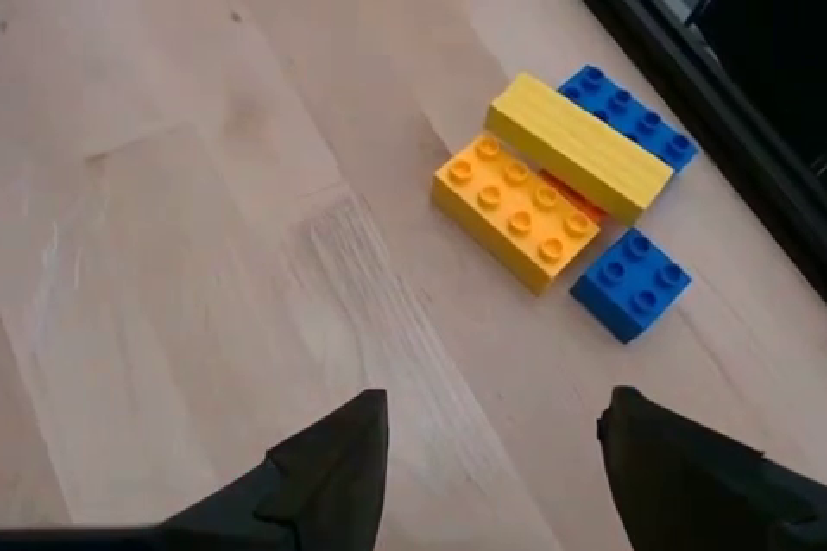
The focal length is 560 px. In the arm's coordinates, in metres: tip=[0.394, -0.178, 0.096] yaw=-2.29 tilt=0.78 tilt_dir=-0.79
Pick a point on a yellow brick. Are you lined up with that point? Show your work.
Yellow brick: pixel (501, 201)
Going straight down, the gripper lands at: (451, 479)
Offset right in the picture ≈ 0.017 m
Offset up in the picture ≈ 0.102 m
Picture right, in the arm's axes = (cos(yaw), sin(yaw)) = (cos(-2.29), sin(-2.29)) = (-0.659, -0.752)
Picture up, in the arm's axes = (-sin(yaw), cos(yaw)) = (0.752, -0.659)
Move = offset right * picture right + offset up * picture up = 0.017 * (-0.659, -0.752) + 0.102 * (0.752, -0.659) = (0.066, -0.080) m
Target = tip + move = (0.394, -0.178) + (0.066, -0.080) = (0.460, -0.258) m
Distance to move = sqrt(0.066^2 + (-0.080)^2) = 0.104 m
Lined up (within 0.02 m)? 0.104 >= 0.02, so no
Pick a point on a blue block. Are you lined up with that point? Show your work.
Blue block: pixel (632, 284)
Going straight down, the gripper lands at: (451, 479)
Offset right in the picture ≈ 0.068 m
Offset up in the picture ≈ 0.071 m
Picture right, in the arm's axes = (cos(yaw), sin(yaw)) = (cos(-2.29), sin(-2.29)) = (-0.659, -0.752)
Picture up, in the arm's axes = (-sin(yaw), cos(yaw)) = (0.752, -0.659)
Move = offset right * picture right + offset up * picture up = 0.068 * (-0.659, -0.752) + 0.071 * (0.752, -0.659) = (0.009, -0.098) m
Target = tip + move = (0.394, -0.178) + (0.009, -0.098) = (0.403, -0.276) m
Distance to move = sqrt(0.009^2 + (-0.098)^2) = 0.098 m
Lined up (within 0.02 m)? 0.098 >= 0.02, so no
